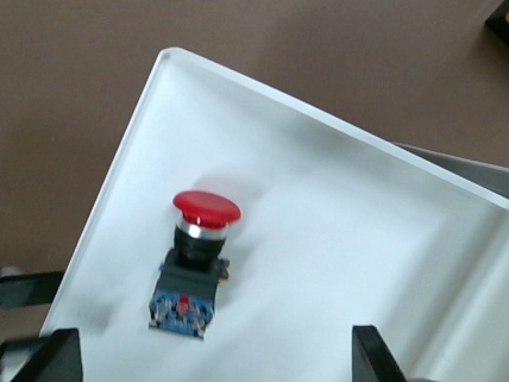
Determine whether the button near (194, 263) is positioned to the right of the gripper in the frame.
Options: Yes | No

No

